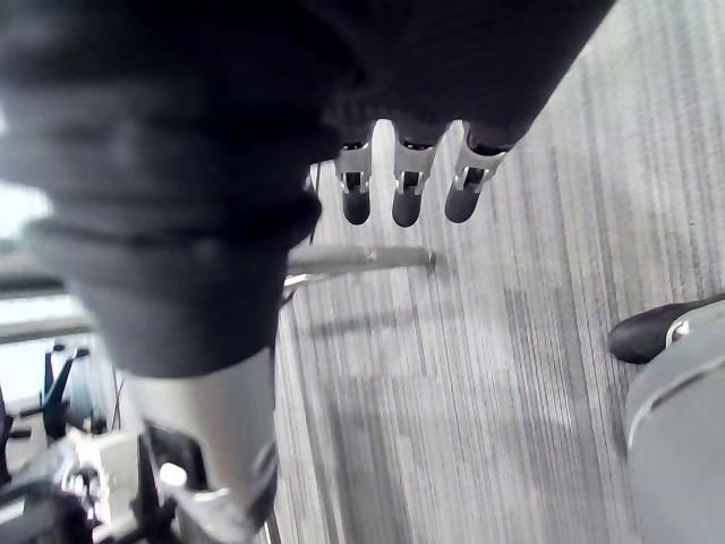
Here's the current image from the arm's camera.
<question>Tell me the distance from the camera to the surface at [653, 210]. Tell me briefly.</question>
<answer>Around 45.3 centimeters.</answer>
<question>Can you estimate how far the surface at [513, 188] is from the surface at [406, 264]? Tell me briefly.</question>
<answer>Straight line: 20.7 centimeters.</answer>
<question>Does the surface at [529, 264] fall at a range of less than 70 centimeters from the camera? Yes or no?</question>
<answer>Yes.</answer>
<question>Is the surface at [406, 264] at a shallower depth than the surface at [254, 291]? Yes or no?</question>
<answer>No.</answer>
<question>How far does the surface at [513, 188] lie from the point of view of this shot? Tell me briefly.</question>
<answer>54.3 centimeters.</answer>
